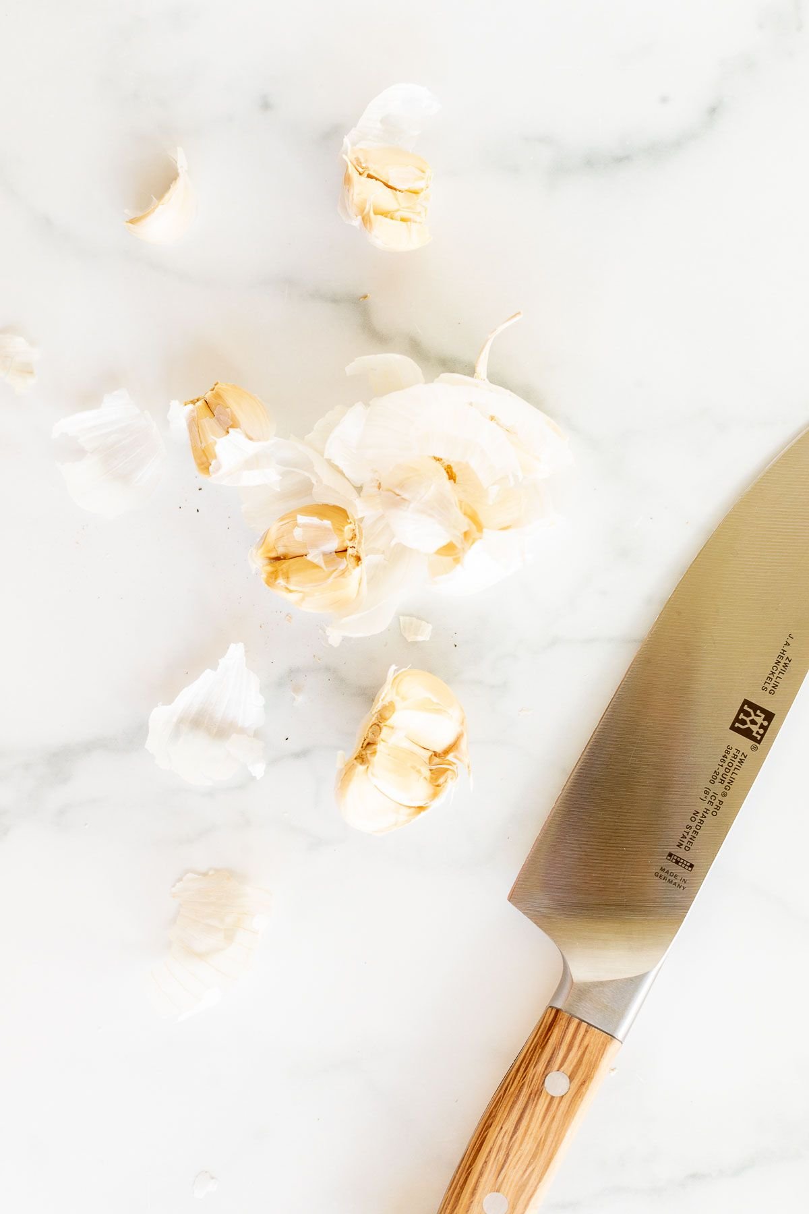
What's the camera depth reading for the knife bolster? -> The knife bolster appears at a camera distance of 33.5 centimetres.
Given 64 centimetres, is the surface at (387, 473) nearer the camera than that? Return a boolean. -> True
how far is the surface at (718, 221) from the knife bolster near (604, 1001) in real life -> In the real scene, the knife bolster near (604, 1001) and the surface at (718, 221) are separated by 23.4 centimetres, point to point.
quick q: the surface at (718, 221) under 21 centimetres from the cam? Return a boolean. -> False
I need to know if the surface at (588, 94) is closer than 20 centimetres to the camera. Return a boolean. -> False
